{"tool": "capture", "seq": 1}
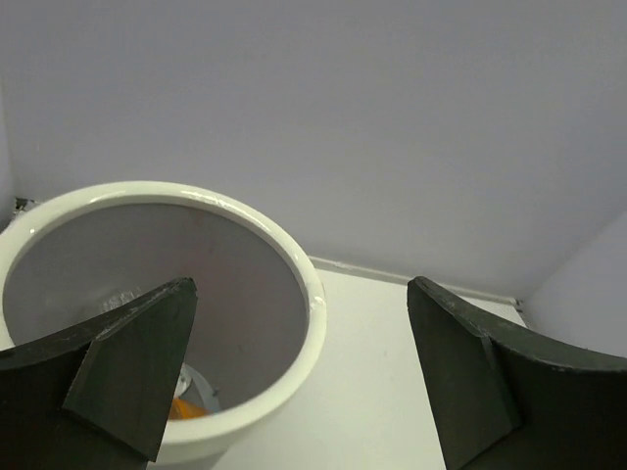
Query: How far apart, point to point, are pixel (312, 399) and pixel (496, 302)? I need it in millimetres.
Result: about 634 mm
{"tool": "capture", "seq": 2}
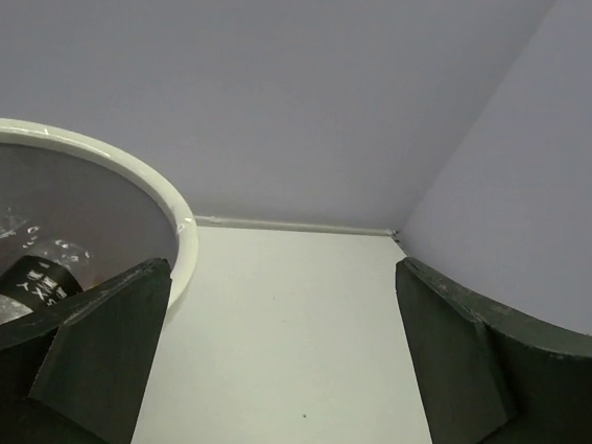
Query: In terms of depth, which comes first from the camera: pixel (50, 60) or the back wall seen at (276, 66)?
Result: pixel (50, 60)
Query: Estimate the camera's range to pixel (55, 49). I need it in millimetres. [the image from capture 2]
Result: about 550 mm
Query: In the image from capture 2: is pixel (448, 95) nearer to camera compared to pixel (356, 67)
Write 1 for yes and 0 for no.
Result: 0
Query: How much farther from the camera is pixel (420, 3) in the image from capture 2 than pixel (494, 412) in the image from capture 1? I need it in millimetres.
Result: 637 mm
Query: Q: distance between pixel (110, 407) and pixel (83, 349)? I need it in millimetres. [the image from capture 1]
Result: about 19 mm
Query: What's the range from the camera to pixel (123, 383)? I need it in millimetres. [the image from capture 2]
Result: about 111 mm
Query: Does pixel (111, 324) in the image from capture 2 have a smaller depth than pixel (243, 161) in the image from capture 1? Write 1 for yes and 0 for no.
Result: 1
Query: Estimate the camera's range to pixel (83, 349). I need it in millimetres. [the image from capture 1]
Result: about 80 mm
